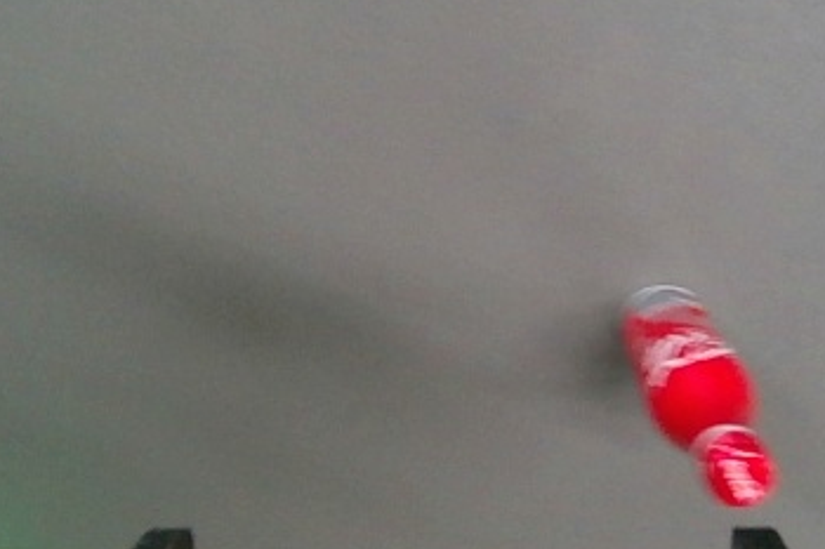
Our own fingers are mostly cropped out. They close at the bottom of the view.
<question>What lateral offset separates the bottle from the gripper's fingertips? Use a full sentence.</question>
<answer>I need to move sideways to line up with the bottle, and the move is 0.094 meters right.</answer>
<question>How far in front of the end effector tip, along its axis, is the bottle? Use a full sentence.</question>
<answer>The gripper's remaining advance to be level with the bottle is 0.258 meters.</answer>
